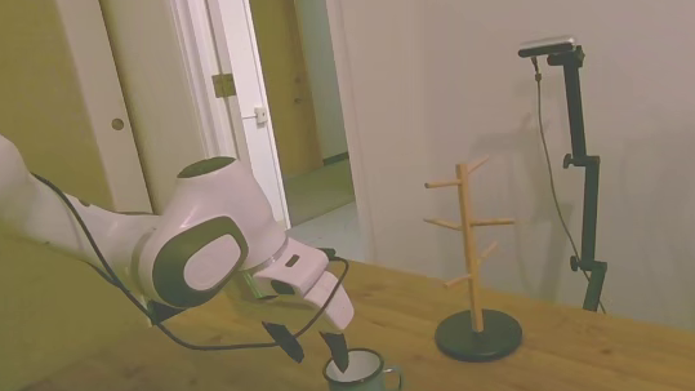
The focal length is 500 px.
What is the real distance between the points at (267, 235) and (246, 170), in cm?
8.3
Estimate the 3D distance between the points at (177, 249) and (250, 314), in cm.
23.6
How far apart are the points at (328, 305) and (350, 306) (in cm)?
4.0
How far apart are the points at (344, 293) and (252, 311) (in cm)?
16.4
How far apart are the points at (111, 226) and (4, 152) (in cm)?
19.0
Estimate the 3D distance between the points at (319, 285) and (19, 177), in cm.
32.9
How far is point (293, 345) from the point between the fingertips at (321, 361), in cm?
5.0
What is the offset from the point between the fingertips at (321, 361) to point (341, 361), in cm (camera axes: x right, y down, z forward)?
3.3, -1.4, -4.2
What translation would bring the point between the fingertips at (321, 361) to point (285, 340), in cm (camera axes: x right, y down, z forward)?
-5.3, -3.5, -0.6
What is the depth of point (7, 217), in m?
0.432
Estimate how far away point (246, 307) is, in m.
0.726
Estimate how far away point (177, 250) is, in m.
0.527
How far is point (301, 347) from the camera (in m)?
0.777
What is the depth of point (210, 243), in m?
0.544
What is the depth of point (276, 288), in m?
0.621
